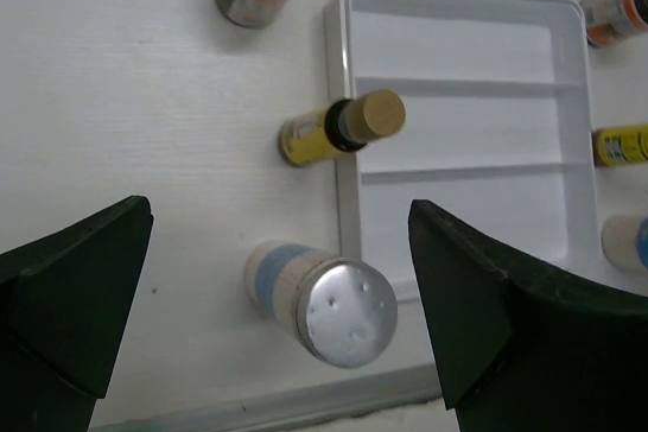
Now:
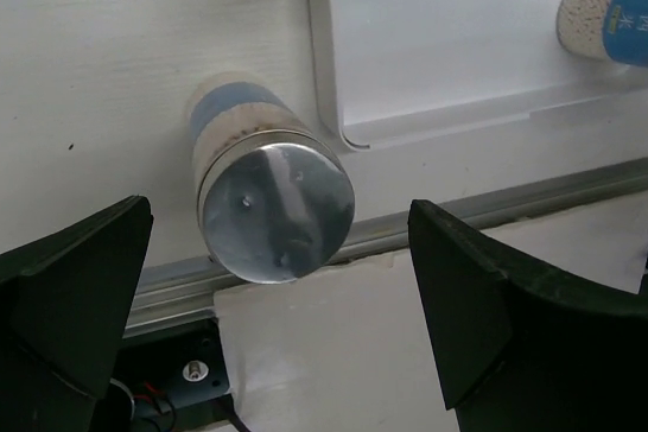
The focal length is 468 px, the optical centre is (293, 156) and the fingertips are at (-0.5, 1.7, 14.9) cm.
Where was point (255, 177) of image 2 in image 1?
[339, 285]
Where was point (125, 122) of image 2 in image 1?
[199, 274]
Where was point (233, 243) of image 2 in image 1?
[326, 327]
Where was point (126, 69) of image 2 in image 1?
[207, 233]
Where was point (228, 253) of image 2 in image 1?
[323, 334]
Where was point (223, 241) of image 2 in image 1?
[320, 326]
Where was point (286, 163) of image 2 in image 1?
[357, 277]
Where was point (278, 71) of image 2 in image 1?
[315, 242]
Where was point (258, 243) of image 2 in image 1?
[339, 332]
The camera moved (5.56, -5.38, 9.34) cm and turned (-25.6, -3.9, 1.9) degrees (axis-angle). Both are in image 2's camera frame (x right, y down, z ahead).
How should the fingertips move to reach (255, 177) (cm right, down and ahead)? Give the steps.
Same point in image 1: (339, 285)
Lens distortion: small
With the camera's turn undone = (339, 285) rotated by (25.6, 3.9, -1.9) degrees = (371, 70)
Disparity in x = 371 - 255 = 116 px
Pixels from centre = 371 - 293 = 78 px
Depth = (focal length * move right - pixels from centre * move ahead) / disparity = (468 * 5.56 - 78 * 9.34) / 116 = (2602.08 - 728.52) / 116 = 1873.56 / 116 = 16.2 cm
Right of the camera = (x - centre x) * depth / focal length = (255 - 293) * 16.2 / 468 = -1.3 cm
Down from the camera = (y - centre y) * depth / focal length = (177 - 156) * 16.2 / 468 = 0.7 cm
From the fingertips = (right, down, depth) - fingertips = (-1.3, 0.7, 16.2) - (-0.5, 1.7, 14.9) = (-0.8, -1.0, 1.3) cm
Is that point where the fingertips would close? maybe
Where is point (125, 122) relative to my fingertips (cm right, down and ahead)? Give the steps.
Same point in image 1: (199, 274)
Lens distortion: small
With the camera's turn undone = (199, 274) rotated by (25.6, 3.9, -1.9) degrees = (234, 64)
Disparity in x = 234 - 125 = 109 px
Pixels from centre = 234 - 293 = -59 px
Depth = (focal length * move right - pixels from centre * move ahead) / disparity = (468 * 5.56 - (-59) * 9.34) / 109 = (2602.08 - (-551.06)) / 109 = 3153.14 / 109 = 28.9 cm
Right of the camera = (x - centre x) * depth / focal length = (125 - 293) * 28.9 / 468 = -10.4 cm
Down from the camera = (y - centre y) * depth / focal length = (122 - 156) * 28.9 / 468 = -2.1 cm
From the fingertips = (right, down, depth) - fingertips = (-10.4, -2.1, 28.9) - (-0.5, 1.7, 14.9) = (-9.9, -3.8, 14.0) cm
Is that point where the fingertips would close? no
